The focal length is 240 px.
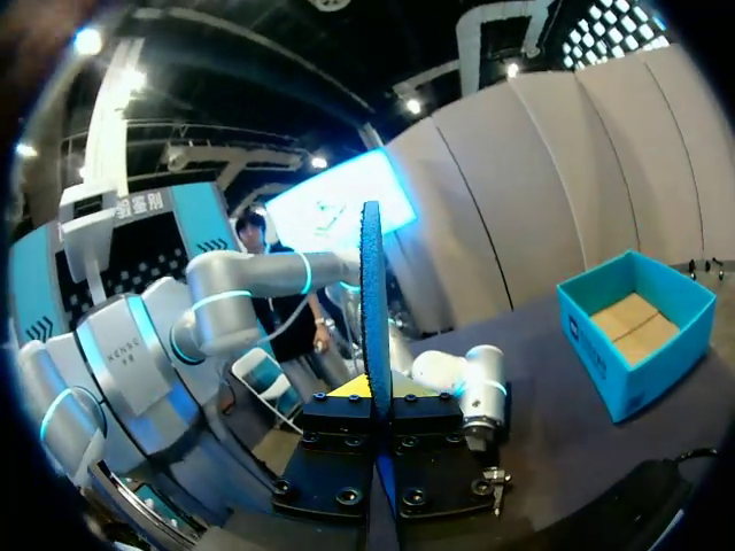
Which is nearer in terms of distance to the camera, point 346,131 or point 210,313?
point 210,313

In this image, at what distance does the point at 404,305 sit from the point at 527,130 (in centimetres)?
190.7

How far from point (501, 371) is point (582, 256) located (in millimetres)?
1537

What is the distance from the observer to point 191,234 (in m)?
1.843

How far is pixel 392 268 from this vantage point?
229.3 cm

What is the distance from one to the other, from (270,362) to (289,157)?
4.771 meters

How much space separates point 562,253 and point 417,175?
4.152 ft

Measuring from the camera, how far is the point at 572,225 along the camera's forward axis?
4.212 feet

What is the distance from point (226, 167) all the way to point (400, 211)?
14.901 feet

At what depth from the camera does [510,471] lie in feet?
0.933

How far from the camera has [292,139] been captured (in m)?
4.564

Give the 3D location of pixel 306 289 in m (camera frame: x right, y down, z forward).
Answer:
(-0.181, 0.017, 0.541)

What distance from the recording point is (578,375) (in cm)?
38.1

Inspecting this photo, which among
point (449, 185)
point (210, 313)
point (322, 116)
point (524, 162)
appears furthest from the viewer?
point (322, 116)

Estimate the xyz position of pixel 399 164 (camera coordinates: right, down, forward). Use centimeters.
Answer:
(12.2, -96.5, 181.8)

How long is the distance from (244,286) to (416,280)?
1.902 meters

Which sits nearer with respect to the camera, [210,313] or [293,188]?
[210,313]

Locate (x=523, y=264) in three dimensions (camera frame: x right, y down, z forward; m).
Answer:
(1.046, -0.134, 1.609)

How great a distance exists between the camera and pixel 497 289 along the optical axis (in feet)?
5.912

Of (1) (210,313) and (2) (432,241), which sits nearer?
(1) (210,313)

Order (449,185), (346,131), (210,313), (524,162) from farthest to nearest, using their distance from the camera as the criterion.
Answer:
(346,131) → (449,185) → (524,162) → (210,313)

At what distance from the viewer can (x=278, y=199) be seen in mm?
1691

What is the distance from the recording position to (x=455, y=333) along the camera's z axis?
87.2 cm
